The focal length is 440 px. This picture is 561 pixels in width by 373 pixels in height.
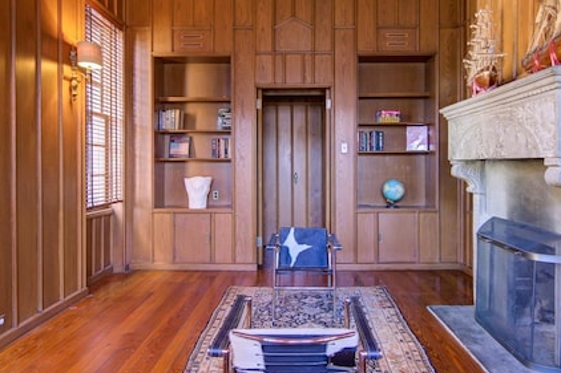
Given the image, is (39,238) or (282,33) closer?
(39,238)

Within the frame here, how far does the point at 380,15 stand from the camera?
5.12 metres

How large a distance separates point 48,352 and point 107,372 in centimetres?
60

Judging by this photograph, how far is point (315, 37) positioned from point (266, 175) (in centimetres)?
206

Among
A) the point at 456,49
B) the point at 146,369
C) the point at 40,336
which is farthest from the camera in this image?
the point at 456,49

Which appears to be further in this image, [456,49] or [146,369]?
[456,49]

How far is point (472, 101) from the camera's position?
3212mm

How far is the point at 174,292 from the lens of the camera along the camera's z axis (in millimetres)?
4522

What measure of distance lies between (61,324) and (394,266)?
3450 millimetres

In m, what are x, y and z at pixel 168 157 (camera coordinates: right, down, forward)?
(-1.39, -0.38, 5.68)

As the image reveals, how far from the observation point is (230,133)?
18.0ft

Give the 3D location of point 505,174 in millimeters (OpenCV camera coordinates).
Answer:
(1746, -92, 3245)

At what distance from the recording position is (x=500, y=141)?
9.28 ft

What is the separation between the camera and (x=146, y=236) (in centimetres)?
552

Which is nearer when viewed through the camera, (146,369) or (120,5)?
(146,369)

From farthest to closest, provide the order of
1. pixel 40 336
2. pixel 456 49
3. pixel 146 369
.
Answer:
pixel 456 49, pixel 40 336, pixel 146 369

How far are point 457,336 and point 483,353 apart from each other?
11.6 inches

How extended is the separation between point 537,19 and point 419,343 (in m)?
2.29

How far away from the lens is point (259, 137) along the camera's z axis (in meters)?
5.50

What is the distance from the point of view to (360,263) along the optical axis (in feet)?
17.3

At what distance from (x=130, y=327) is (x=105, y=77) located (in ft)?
9.01

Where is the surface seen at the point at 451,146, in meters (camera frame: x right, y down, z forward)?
(1.55, -0.36, 3.84)

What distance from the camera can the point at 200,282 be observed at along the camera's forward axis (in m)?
4.90
